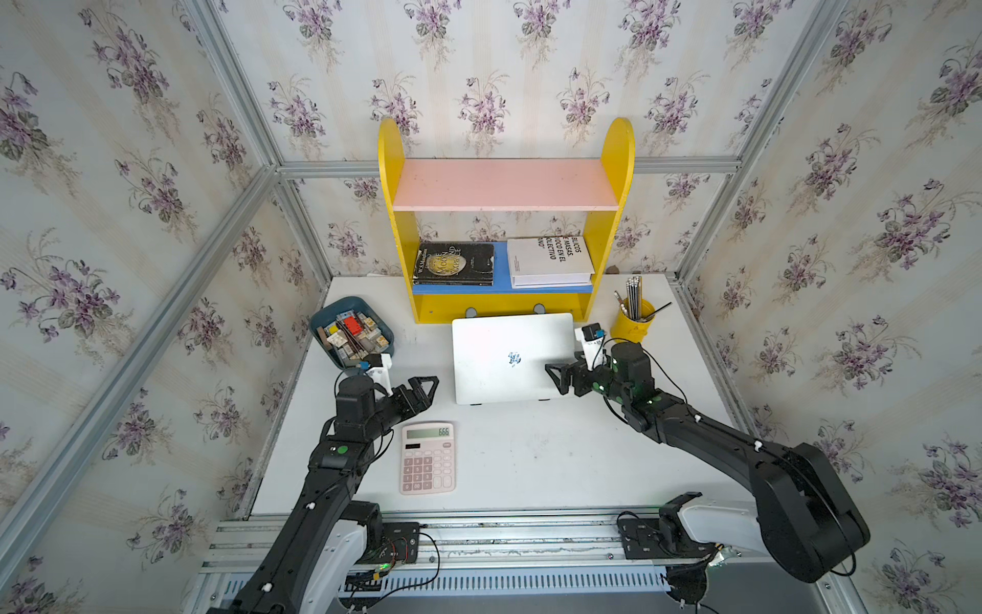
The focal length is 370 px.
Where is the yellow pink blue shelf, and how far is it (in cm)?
(415, 185), 85.5 cm
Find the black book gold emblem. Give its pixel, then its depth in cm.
(437, 263), 104.2 cm
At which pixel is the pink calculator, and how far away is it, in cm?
(427, 450), 84.4 cm
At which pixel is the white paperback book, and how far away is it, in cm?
(531, 262), 101.1 cm
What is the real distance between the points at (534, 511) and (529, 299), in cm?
58.8
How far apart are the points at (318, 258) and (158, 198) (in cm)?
53.5
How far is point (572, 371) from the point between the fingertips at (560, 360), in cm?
9.5
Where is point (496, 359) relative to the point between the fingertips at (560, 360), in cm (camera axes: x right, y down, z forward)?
-14.6, 0.5, 5.7
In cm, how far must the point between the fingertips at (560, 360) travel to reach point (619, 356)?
20.4
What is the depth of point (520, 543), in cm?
75.8
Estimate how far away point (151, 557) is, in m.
0.625
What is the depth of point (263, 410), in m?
0.941
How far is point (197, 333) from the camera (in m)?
0.732
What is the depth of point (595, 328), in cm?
75.9
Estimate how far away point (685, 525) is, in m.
0.631
